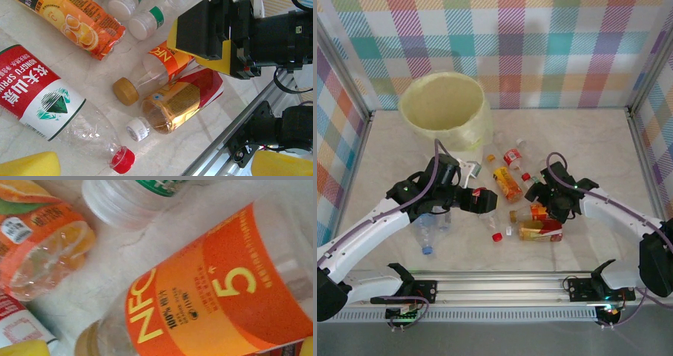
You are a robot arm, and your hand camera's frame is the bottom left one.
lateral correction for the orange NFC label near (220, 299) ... Right.
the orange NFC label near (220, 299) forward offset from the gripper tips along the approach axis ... 0.7 cm.
